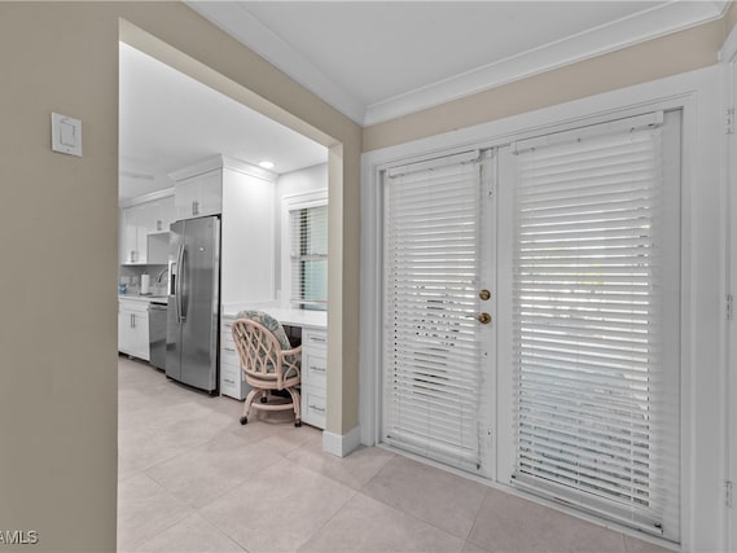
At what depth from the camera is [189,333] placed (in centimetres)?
378

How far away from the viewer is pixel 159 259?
5385 mm

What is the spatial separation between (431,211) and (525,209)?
1.88 feet

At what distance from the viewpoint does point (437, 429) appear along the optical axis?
2334mm

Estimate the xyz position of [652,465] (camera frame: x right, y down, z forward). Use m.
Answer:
(1.35, 0.90, 1.70)

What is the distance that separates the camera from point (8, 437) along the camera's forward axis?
983 millimetres

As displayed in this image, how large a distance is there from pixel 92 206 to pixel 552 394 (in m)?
2.24

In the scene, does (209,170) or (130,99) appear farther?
(209,170)

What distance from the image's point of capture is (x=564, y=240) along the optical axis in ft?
6.18

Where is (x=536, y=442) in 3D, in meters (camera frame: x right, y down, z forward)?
(0.93, 0.92, 1.98)

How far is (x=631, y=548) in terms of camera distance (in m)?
1.64

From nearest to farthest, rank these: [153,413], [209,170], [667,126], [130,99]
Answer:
[667,126]
[130,99]
[153,413]
[209,170]

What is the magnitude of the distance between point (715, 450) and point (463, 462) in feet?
3.96

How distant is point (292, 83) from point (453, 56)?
912 millimetres

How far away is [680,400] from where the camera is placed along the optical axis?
5.38 ft

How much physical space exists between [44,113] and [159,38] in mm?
542

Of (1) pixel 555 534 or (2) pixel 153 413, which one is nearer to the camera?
(1) pixel 555 534

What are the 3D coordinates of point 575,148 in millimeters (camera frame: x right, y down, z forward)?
(1082, -670, 1866)

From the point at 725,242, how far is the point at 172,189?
5413 millimetres

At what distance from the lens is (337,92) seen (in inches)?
89.9

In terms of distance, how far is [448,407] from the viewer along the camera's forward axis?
2.29 m

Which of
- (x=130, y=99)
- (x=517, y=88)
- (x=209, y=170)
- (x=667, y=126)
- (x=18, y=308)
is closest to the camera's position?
(x=18, y=308)

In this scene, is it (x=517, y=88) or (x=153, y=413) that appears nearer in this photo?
(x=517, y=88)
